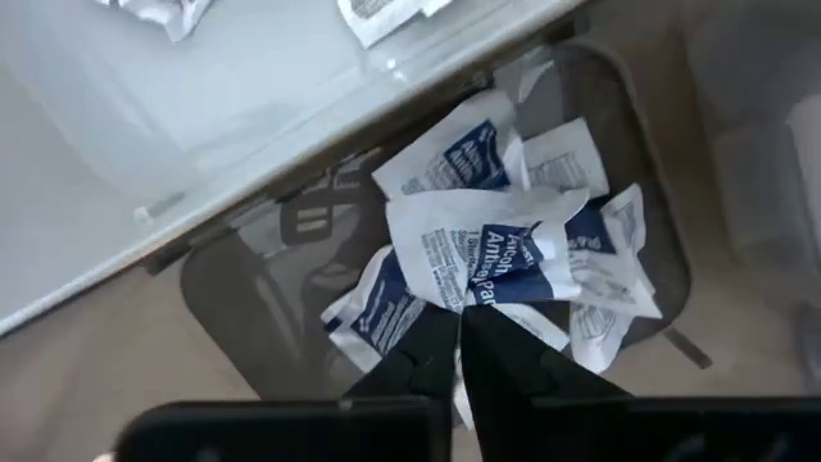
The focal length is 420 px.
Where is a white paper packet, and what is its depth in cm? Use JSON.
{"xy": [471, 235], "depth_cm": 12.5}
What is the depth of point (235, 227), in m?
0.145
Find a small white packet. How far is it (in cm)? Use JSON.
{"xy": [466, 155], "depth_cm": 13.0}
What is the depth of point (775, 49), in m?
0.134
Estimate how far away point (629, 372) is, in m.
0.174
